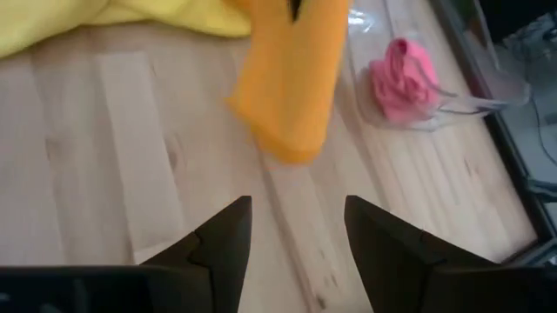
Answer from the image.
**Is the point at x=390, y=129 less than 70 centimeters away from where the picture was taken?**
Yes

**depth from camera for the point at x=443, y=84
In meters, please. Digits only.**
0.446

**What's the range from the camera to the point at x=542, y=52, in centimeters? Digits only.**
249.7

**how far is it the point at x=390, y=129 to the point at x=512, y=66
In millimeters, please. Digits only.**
2667

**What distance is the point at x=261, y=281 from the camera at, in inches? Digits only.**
10.5

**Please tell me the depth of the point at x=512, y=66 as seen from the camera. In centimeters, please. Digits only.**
226.3

